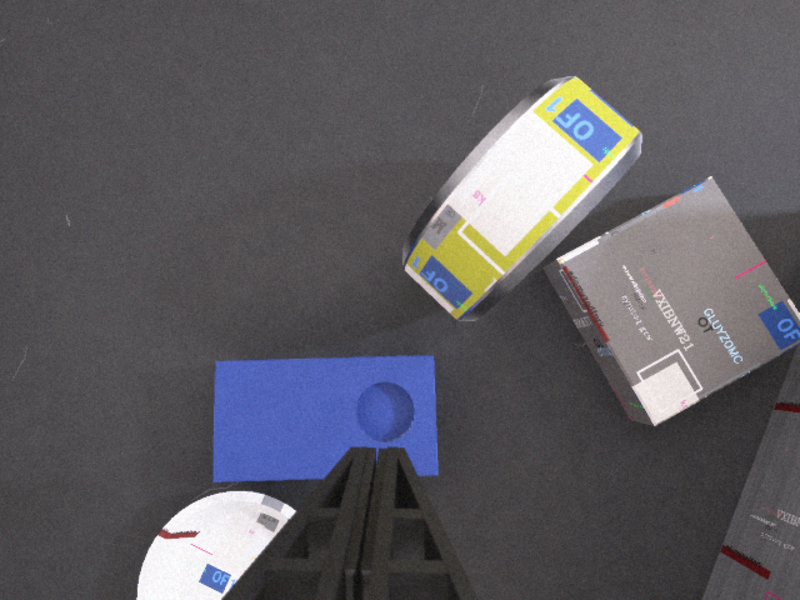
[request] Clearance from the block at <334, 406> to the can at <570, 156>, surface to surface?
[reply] 17 millimetres
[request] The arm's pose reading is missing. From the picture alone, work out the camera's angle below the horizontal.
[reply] 83°
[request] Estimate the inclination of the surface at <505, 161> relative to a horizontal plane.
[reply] 12°
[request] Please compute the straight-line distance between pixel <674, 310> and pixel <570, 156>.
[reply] 95 millimetres
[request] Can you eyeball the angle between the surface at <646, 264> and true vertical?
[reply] 90°
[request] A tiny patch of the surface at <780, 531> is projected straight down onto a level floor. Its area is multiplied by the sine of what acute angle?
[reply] 0°
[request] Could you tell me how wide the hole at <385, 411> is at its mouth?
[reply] 22 millimetres
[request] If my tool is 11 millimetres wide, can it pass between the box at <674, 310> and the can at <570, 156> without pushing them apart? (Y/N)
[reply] N
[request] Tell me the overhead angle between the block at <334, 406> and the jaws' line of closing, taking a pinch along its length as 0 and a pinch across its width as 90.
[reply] 2°
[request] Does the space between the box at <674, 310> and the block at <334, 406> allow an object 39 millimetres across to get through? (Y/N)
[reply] Y
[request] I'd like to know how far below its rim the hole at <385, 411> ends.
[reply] 5 millimetres
